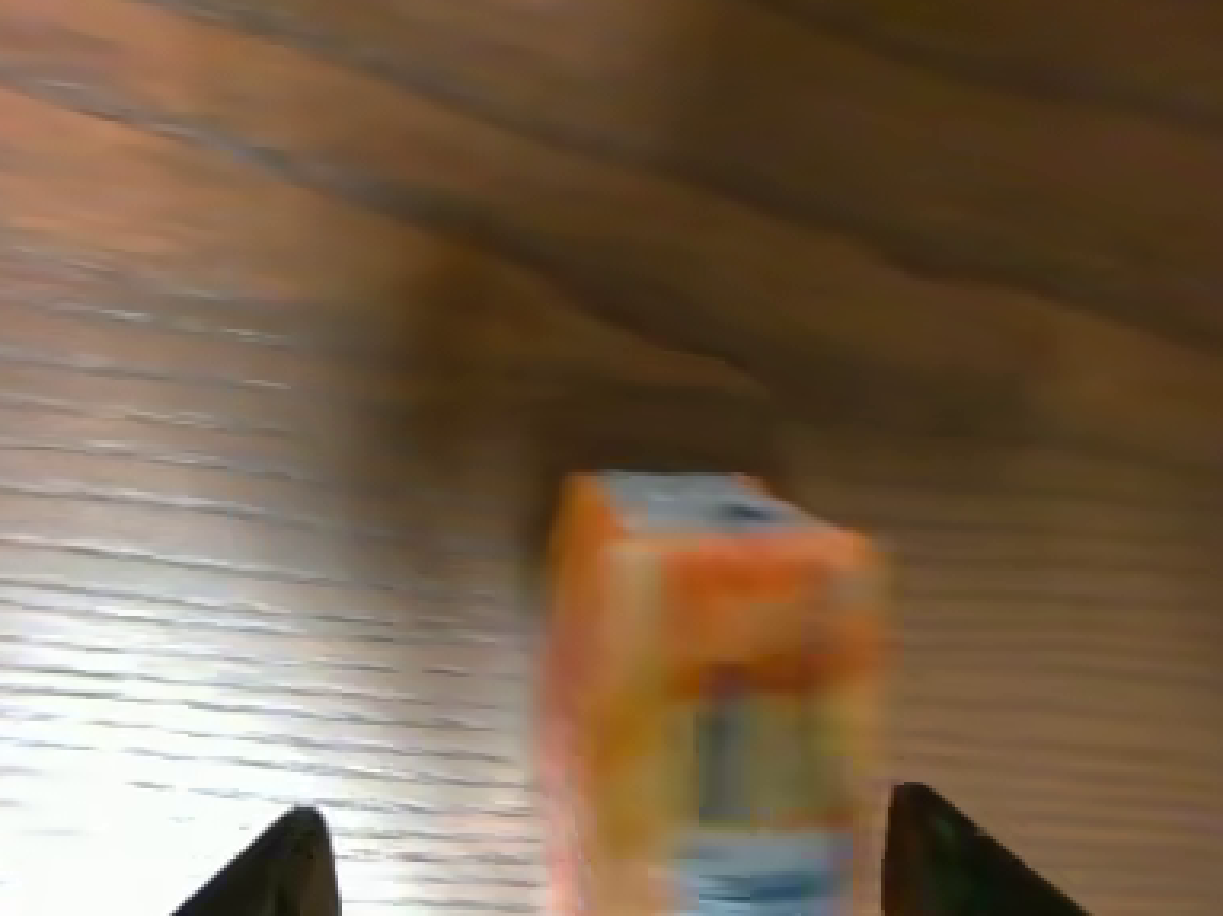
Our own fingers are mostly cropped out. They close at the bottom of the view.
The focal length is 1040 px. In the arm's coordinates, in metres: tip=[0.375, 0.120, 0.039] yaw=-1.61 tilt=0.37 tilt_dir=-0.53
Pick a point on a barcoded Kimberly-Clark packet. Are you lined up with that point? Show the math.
Barcoded Kimberly-Clark packet: at (707, 700)
Spot straight below the gripper: (524, 727)
Error right in the image ≈ 0.011 m
Error up in the image ≈ 0.017 m
Image right, in the arm's axes = (cos(yaw), sin(yaw)) = (cos(-1.61), sin(-1.61)) = (-0.039, -0.999)
Image up, in the arm's axes = (-sin(yaw), cos(yaw)) = (0.999, -0.039)
Move = error right * image right + error up * image up = 0.011 * (-0.039, -0.999) + 0.017 * (0.999, -0.039) = (0.017, -0.012) m
New position = tip + move = (0.375, 0.120) + (0.017, -0.012) = (0.392, 0.108) m
Length of the move = sqrt(0.017^2 + (-0.012)^2) = 0.021 m
Lined up (within 0.02 m)? 0.021 >= 0.02, so no
